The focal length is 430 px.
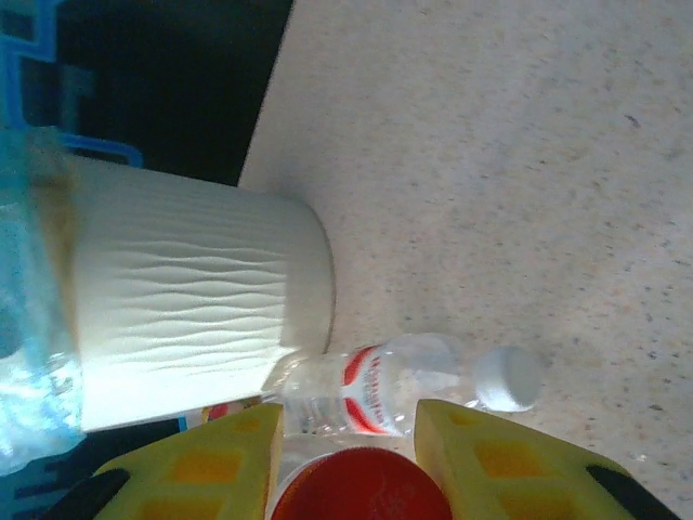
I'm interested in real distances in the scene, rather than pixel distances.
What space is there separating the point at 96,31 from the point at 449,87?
0.416 metres

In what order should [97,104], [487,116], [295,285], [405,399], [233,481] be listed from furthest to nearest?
[97,104]
[295,285]
[487,116]
[405,399]
[233,481]

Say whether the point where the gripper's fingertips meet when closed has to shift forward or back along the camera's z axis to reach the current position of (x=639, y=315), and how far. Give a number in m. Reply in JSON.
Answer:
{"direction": "forward", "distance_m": 0.100}

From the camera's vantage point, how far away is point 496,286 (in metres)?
0.260

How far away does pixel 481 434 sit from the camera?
0.074 meters

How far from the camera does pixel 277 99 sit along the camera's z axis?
0.552 m

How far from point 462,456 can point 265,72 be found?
0.591 metres

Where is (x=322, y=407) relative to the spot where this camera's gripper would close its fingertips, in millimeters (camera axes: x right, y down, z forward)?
(-22, 77, 237)

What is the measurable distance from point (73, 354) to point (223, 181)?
1.375 ft

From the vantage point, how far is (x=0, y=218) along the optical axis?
26.4 centimetres

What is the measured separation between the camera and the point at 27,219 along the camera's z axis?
27.5 cm

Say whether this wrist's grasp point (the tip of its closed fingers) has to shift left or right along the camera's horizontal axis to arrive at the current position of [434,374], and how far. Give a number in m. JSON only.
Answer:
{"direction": "right", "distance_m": 0.047}

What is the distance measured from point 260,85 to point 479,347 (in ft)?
1.554

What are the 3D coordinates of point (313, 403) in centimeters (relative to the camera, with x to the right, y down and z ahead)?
(-2.8, 11.3, 34.5)

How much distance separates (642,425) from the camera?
0.625ft

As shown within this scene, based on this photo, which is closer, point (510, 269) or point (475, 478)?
point (475, 478)

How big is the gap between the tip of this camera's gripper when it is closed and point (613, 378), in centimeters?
16.8

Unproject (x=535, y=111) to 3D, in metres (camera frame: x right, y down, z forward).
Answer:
(0.107, -0.088, 0.241)

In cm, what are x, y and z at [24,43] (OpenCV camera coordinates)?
(-35.0, -23.8, 45.5)

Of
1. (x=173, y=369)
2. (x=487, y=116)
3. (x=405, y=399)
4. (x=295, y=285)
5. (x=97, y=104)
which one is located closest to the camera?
(x=405, y=399)

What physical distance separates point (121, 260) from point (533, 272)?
0.911 ft

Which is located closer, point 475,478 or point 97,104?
point 475,478

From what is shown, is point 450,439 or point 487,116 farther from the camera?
point 487,116

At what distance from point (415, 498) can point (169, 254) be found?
0.963 feet

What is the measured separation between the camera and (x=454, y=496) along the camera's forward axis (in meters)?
0.072

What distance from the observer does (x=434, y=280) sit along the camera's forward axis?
11.99 inches

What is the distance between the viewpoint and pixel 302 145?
0.487m
